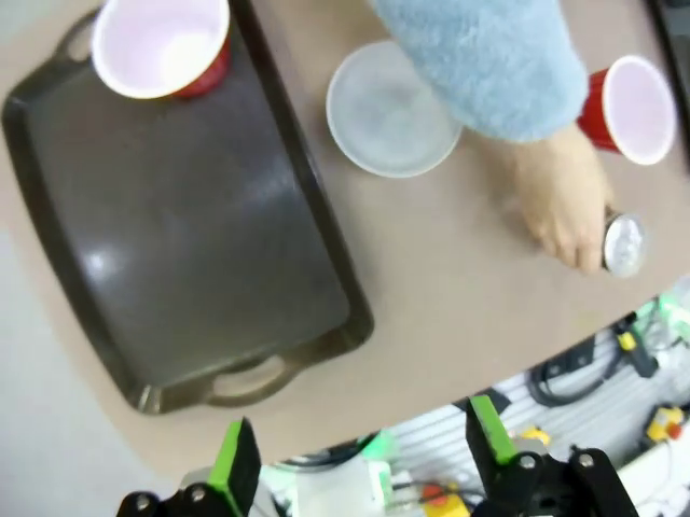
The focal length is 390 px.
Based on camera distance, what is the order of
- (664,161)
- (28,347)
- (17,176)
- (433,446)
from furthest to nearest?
(433,446), (28,347), (664,161), (17,176)

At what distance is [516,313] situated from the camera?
409 mm

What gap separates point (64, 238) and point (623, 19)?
695mm

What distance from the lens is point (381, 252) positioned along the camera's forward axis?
374 millimetres

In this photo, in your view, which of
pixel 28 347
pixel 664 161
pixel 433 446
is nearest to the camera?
pixel 664 161

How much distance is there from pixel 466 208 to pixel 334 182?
0.432 ft

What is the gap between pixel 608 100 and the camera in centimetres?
24.9

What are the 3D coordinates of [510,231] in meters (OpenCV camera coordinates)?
(0.172, -0.035, 0.382)

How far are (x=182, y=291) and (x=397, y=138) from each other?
0.251 metres

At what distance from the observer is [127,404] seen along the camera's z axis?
0.395 m

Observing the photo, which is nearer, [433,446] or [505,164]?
[505,164]

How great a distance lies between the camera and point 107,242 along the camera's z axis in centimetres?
33.9

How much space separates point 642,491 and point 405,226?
105.6 centimetres

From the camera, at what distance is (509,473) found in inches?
3.26

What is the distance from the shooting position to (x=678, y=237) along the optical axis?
0.412 m

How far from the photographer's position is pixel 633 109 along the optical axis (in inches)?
10.00

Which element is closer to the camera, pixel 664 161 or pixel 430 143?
pixel 430 143

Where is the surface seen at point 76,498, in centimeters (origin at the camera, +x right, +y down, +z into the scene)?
(-73.8, 64.3, 74.9)

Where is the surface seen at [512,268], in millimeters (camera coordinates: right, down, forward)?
(180, 5, 393)

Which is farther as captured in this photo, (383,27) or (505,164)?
(505,164)

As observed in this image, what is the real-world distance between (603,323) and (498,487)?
1.509ft

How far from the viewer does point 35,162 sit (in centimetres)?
30.5

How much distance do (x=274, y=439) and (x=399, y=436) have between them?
0.271m
